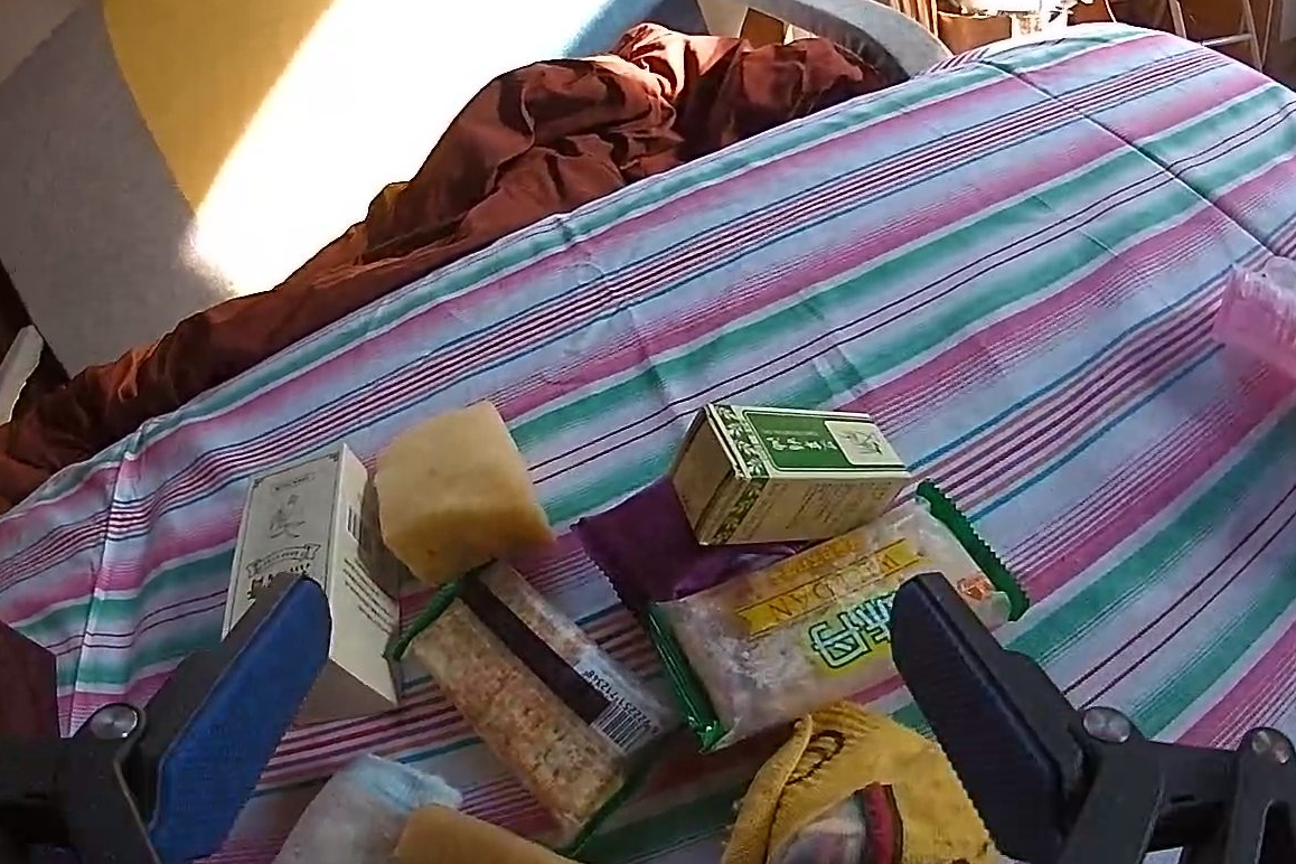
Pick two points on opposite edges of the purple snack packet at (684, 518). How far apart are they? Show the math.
Actual size ≈ 3.7 cm
Opposite edges: (668, 479), (711, 585)
Size in the image = √((711 − 668)² + (585 − 479)²) = 114 px
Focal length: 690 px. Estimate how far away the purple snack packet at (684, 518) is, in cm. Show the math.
Distance = focal length × actual size / size in the image = 690 × 3.7 / 114 = 22.4 cm
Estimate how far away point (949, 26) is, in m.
0.789
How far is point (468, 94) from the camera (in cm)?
83.7
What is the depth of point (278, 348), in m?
0.425
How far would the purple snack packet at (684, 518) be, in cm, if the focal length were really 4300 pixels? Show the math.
Distance = focal length × actual size / size in the image = 4300 × 3.7 / 114 = 139.6 cm
